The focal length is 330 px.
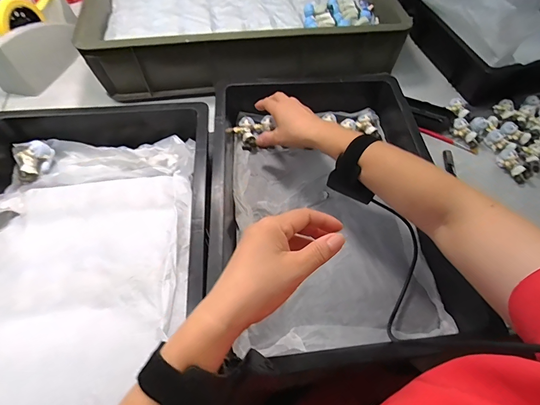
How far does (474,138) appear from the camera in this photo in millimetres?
532

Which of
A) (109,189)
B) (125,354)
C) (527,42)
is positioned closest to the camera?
(125,354)

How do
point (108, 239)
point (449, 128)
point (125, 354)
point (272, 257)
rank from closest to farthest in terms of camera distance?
point (272, 257) < point (125, 354) < point (108, 239) < point (449, 128)

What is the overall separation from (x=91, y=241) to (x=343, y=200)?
13.80 inches

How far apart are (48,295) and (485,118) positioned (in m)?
0.692

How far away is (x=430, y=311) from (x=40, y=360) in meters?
0.434

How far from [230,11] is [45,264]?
1.909 ft

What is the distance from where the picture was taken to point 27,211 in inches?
18.60

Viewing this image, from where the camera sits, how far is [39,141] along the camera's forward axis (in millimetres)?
505

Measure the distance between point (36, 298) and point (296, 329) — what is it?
0.974ft

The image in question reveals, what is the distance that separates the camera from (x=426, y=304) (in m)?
0.411

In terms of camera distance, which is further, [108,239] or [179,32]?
[179,32]

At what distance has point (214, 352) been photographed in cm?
21.5

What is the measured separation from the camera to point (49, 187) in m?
0.495

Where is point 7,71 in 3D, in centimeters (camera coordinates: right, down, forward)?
(-44.0, -22.2, 60.7)

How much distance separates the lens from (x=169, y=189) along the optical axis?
493 millimetres

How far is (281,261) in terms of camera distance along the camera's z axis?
0.243 meters

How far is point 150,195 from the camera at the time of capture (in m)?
0.488

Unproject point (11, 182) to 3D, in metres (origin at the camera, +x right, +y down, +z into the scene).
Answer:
(-0.358, -0.027, 0.500)

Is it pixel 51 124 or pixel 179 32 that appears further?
pixel 179 32

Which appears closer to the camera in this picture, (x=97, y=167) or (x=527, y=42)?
(x=97, y=167)

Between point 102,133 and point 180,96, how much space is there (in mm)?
164

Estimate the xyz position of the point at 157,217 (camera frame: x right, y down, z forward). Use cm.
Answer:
(-14.9, 2.1, 46.3)
